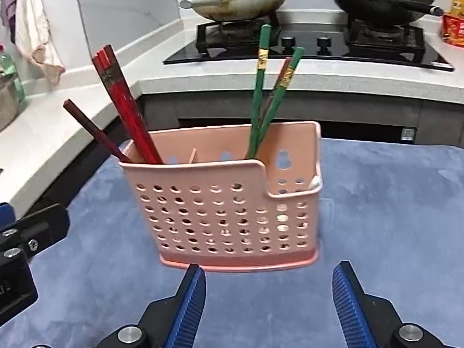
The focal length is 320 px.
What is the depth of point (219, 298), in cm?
32.9
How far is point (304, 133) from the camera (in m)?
0.310
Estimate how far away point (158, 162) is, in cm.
33.0
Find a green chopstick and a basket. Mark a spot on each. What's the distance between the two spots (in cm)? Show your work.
Green chopstick: at (282, 83), depth: about 27.3 cm
Basket: at (215, 210), depth: about 29.7 cm
Gap across the image: about 12.8 cm
Depth gap = 29.7 - 27.3 = 2.4 cm
Distance = sqrt(gap across the image^2 + depth gap^2) = sqrt(12.8^2 + 2.4^2) = 13.0 cm
